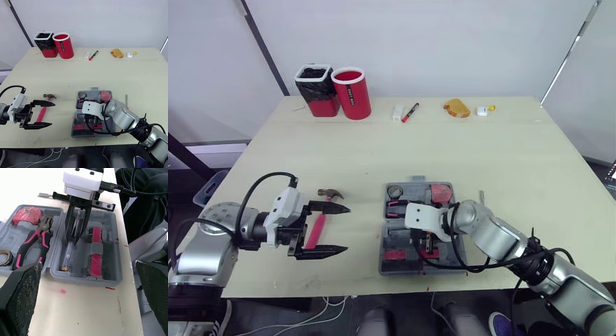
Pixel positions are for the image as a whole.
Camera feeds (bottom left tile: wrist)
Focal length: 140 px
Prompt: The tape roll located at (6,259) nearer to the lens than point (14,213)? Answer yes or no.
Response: Yes

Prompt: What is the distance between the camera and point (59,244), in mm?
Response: 255mm

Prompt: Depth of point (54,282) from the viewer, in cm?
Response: 23.8cm

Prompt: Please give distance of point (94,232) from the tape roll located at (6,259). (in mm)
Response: 171mm

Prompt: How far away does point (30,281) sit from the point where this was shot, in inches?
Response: 3.0in

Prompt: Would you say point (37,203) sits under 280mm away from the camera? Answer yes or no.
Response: No

